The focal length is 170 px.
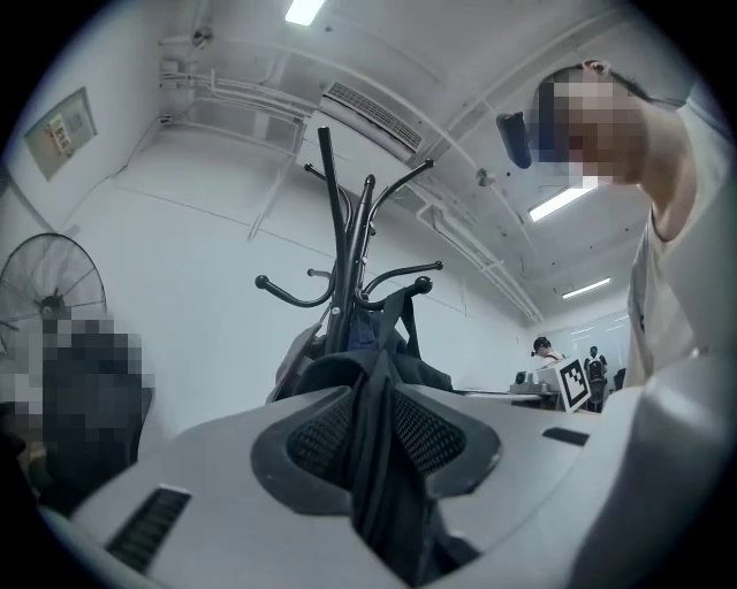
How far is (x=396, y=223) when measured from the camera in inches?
76.37

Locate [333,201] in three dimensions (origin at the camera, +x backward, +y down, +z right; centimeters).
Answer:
(-19.5, -11.6, -4.6)

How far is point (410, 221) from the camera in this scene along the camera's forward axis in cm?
210.4

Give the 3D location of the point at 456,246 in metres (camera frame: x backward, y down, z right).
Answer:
(-1.979, -0.615, 1.059)

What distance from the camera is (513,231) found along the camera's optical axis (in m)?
2.444

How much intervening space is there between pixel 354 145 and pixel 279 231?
93.9cm

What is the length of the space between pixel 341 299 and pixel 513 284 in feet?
11.066

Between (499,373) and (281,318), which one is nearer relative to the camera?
(281,318)

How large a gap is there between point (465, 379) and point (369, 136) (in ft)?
8.937

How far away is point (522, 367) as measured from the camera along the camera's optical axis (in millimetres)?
3130

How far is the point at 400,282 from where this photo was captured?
1.701 meters

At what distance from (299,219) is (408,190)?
3.516 ft

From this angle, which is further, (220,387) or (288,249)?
(288,249)

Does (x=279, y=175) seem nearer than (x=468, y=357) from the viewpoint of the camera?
Yes

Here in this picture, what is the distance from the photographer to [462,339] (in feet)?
6.677

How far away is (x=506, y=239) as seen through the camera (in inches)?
102.52

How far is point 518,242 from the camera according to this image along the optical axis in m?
2.615

